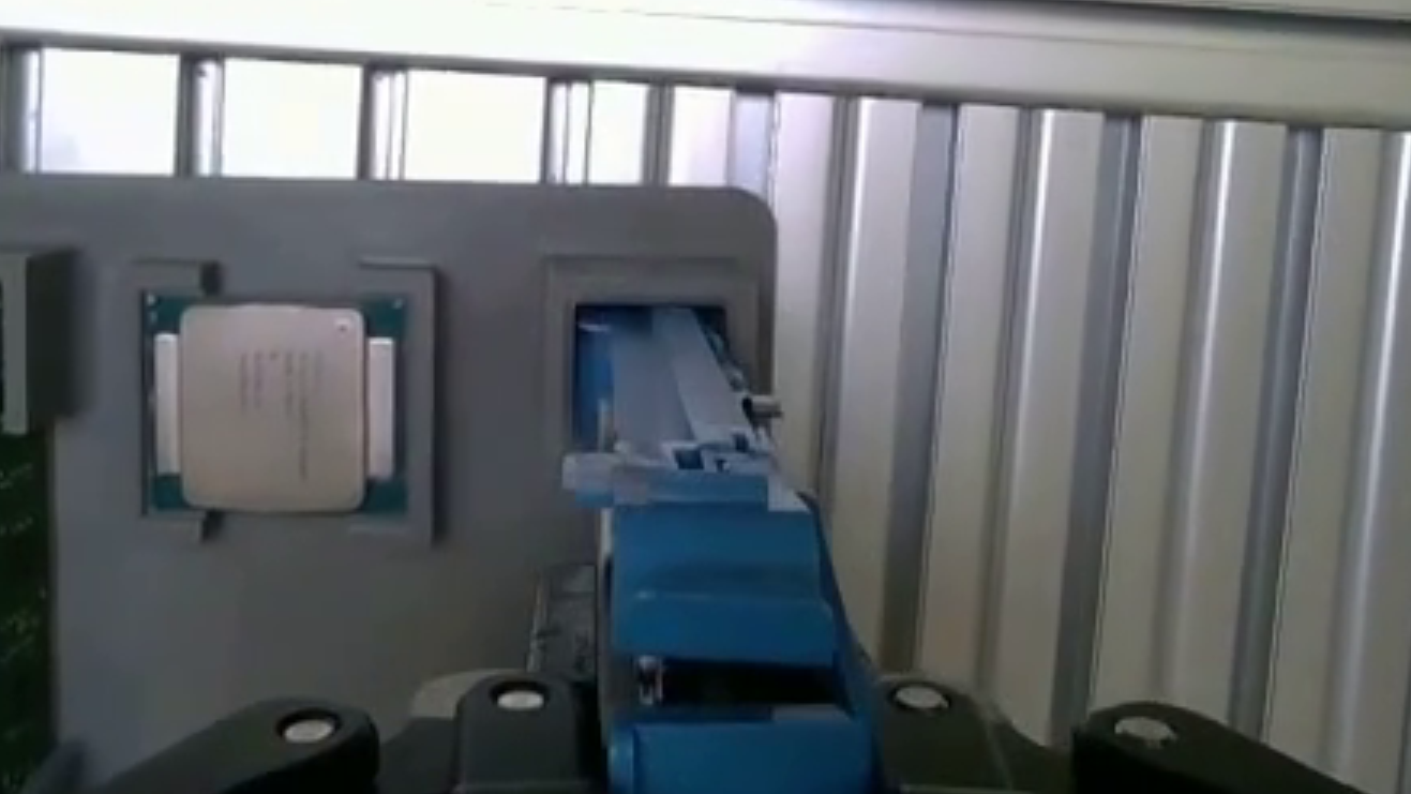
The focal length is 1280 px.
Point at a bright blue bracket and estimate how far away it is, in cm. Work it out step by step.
Position in the image: (737, 673)
Edges: (604, 637), (840, 605)
Size in the image = √((840 - 604)² + (637 - 605)²) = 238 px
True size ≈ 2.2 cm
Depth = focal length × true size / size in the image = 1280 × 2.2 / 238 = 11.8 cm
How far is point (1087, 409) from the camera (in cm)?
27.9
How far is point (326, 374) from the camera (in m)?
0.25
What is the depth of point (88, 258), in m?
0.26
